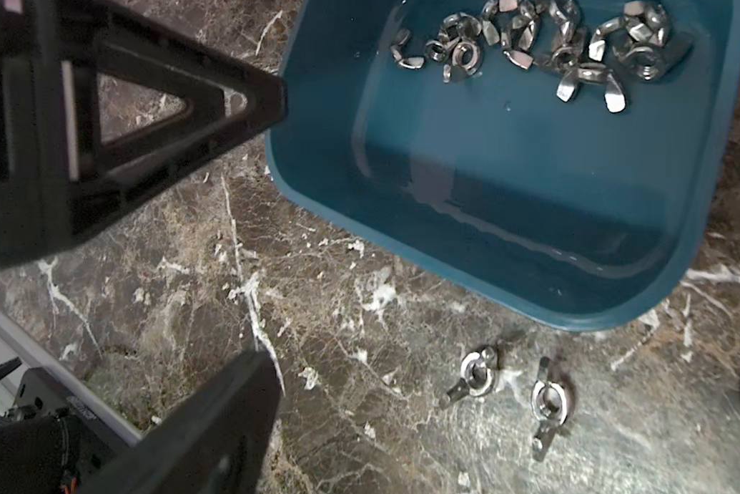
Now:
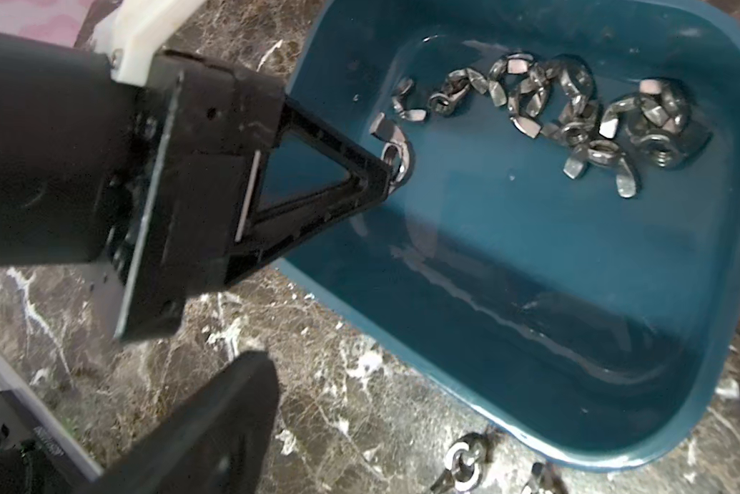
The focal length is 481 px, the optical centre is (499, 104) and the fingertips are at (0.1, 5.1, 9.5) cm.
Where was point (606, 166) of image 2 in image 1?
[596, 83]
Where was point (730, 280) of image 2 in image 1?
[703, 168]
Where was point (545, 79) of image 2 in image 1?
[535, 14]
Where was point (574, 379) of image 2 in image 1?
[571, 278]
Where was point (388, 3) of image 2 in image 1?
out of view
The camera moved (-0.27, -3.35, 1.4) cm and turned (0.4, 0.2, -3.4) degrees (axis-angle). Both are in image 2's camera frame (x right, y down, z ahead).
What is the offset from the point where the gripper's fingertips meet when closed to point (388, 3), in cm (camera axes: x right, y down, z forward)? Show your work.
Match in image 1: out of view, so can't triangulate
Estimated depth ~ 29.3 cm
Right of the camera ~ -6.8 cm
Down from the camera ~ -5.8 cm
Offset = (right, down, depth) - fingertips = (-6.8, -5.8, 29.3) - (0.1, 5.1, 9.5) = (-6.9, -10.9, 19.8) cm
Between the fingers? no
